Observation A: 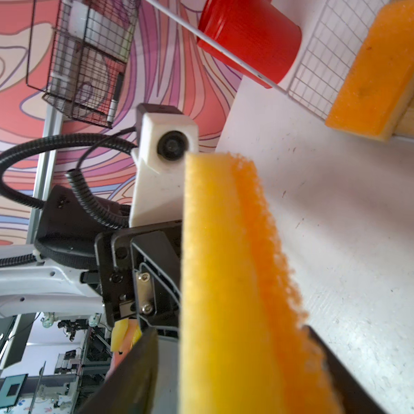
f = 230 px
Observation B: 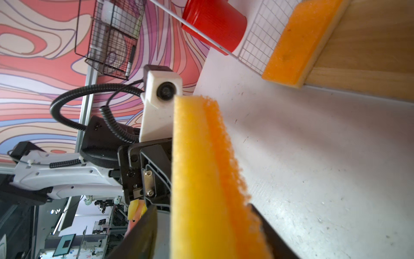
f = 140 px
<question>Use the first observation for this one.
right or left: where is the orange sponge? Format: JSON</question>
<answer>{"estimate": "right"}</answer>
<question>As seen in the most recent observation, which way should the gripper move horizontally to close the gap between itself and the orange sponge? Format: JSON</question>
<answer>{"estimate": "right"}</answer>
